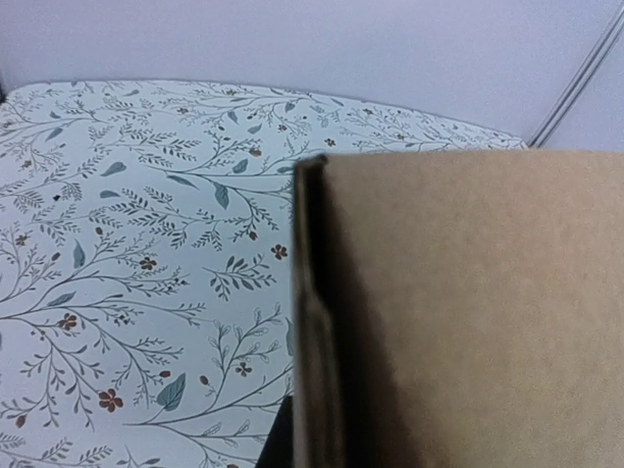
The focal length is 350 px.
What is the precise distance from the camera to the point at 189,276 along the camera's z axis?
0.972ft

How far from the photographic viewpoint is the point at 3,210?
265 millimetres

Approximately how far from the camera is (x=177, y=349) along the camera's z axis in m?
0.254

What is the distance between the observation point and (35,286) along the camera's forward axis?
23.8 cm

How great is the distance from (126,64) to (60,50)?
113 millimetres

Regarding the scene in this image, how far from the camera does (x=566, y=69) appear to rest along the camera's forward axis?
617 mm

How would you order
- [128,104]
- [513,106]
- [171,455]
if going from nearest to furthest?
[171,455] < [128,104] < [513,106]

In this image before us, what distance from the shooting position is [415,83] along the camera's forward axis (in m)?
0.598

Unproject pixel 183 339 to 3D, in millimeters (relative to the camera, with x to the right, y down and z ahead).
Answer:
(-104, 86, 261)

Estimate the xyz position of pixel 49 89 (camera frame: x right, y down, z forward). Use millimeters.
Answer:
(-401, -220, 394)

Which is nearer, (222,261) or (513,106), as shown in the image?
(222,261)

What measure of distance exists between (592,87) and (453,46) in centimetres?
44.5

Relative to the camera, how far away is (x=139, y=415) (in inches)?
8.34

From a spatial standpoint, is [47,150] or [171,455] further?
[47,150]

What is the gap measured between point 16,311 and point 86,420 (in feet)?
0.376

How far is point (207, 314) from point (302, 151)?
259 millimetres

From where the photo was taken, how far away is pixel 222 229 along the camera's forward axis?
1.110 ft

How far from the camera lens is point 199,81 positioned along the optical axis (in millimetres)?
497

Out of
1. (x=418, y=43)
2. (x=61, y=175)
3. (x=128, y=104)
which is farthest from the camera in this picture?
(x=418, y=43)

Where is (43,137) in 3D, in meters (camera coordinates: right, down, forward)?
(-0.340, -0.122, 0.338)

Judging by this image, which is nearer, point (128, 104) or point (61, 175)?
point (61, 175)

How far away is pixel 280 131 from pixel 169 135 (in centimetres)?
15.3

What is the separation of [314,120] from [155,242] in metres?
0.310
